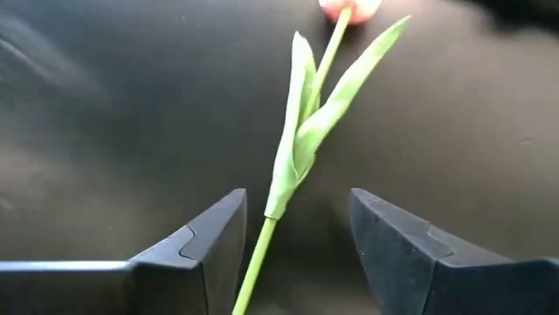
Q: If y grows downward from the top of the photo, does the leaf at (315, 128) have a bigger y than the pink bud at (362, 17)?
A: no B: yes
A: B
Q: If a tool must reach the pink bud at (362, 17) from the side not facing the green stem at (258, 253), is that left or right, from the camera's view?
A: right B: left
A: A
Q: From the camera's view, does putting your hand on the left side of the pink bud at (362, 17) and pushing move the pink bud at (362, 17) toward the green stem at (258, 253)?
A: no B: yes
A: A
